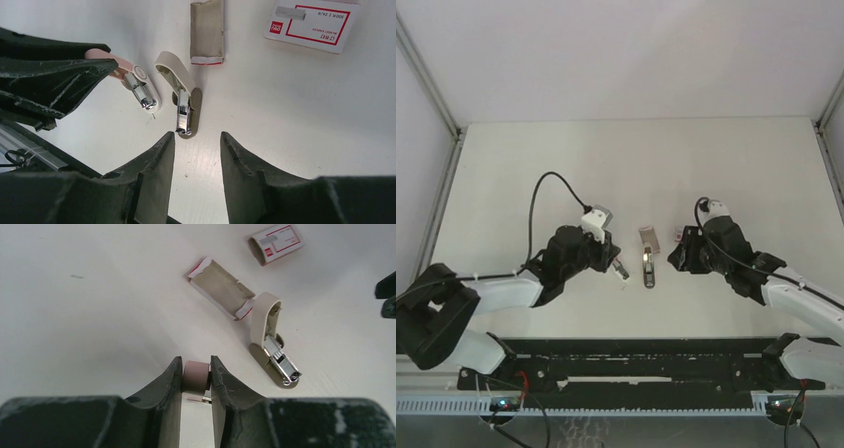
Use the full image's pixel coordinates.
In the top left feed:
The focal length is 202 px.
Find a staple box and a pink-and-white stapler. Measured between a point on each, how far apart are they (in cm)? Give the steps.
Staple box: pixel (308, 21), depth: about 17.4 cm
Pink-and-white stapler: pixel (140, 86), depth: about 25.6 cm
Difference in the image plane: about 17.7 cm
Depth difference = 25.6 - 17.4 = 8.2 cm
Straight-line distance = sqrt(difference in the image plane^2 + depth difference^2) = sqrt(17.7^2 + 8.2^2) = 19.5 cm
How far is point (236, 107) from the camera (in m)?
0.225
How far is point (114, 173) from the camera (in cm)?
7.6
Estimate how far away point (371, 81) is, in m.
0.168
